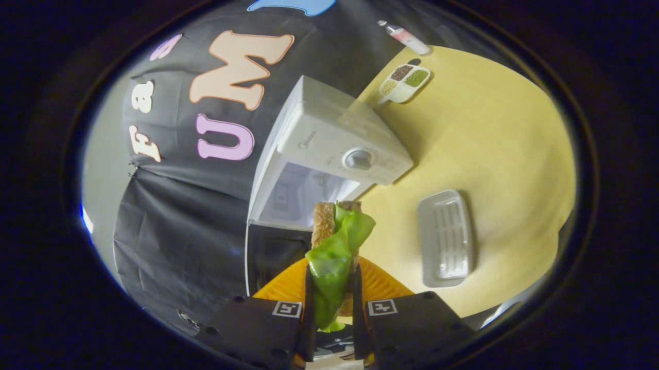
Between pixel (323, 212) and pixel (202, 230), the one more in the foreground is pixel (323, 212).
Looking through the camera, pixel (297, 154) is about 9.6 inches away.
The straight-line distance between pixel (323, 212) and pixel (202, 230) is 40.1 inches.
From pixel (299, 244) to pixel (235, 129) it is 22.9 inches.
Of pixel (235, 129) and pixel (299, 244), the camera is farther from pixel (235, 129).
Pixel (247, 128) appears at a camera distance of 22.9 inches.
